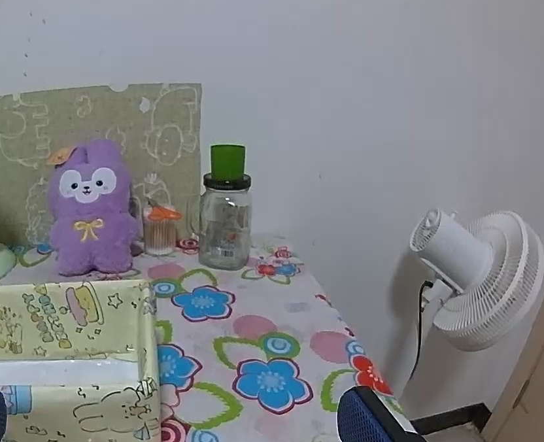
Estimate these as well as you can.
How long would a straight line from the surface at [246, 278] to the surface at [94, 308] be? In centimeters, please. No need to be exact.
28 centimeters

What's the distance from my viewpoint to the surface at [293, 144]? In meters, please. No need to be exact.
0.74 meters

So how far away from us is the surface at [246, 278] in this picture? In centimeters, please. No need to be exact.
60 centimeters

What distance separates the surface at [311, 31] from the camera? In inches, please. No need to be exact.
27 inches

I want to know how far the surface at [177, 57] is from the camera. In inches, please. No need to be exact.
25 inches

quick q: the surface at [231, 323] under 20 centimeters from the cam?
No

